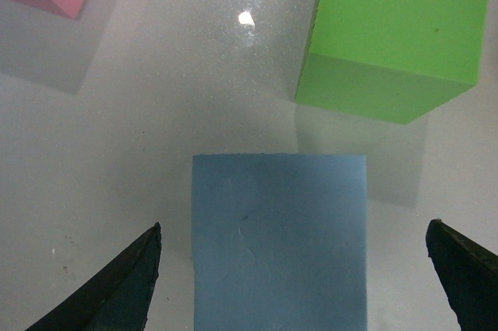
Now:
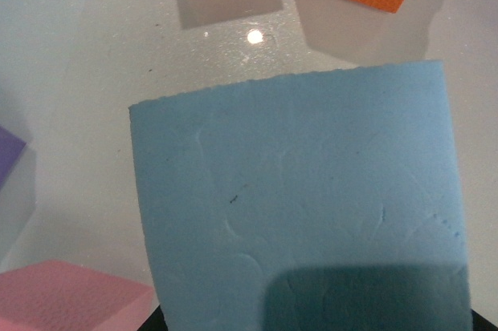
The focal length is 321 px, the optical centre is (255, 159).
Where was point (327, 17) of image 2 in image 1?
out of view
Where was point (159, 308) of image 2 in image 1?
on the gripper
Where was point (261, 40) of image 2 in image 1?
out of view
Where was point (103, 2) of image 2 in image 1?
out of view
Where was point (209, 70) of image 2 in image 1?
out of view
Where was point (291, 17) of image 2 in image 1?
out of view
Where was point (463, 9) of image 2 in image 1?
out of view
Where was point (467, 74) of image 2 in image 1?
out of view
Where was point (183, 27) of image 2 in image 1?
out of view
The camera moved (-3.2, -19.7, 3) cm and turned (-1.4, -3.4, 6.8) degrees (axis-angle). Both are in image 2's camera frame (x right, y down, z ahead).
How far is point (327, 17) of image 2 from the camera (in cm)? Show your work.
Match in image 1: out of view, so can't triangulate
Estimated depth ≈ 18.1 cm
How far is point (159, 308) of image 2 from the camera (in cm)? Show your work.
Match in image 1: it moves with the camera, so can't triangulate
Estimated depth ≈ 6.8 cm
